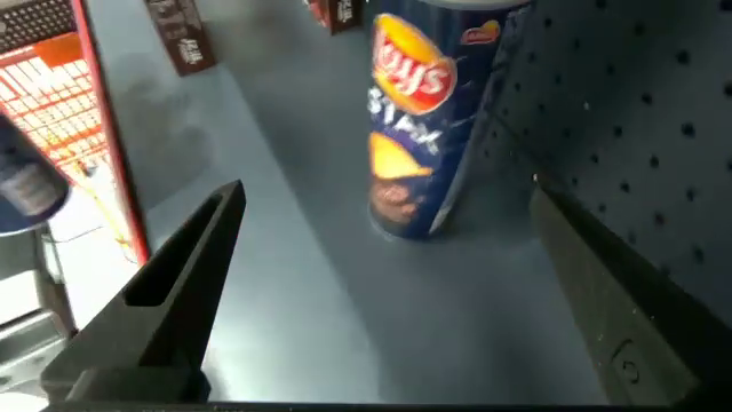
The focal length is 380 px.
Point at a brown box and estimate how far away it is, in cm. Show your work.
Pixel: (174, 29)
Opposite edges: (161, 40), (202, 22)
Size in the image = √((202 − 161)² + (40 − 22)²) = 45 px
Physical size ≈ 4.5 cm
Depth = focal length × physical size / size in the image = 380 × 4.5 / 45 = 38.0 cm
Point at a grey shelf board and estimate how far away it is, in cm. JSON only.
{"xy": [367, 318], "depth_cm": 28.0}
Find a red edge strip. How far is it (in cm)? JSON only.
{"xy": [85, 28], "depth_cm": 45.4}
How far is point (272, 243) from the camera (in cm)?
30.9
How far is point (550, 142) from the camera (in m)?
0.266
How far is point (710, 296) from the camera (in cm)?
19.7
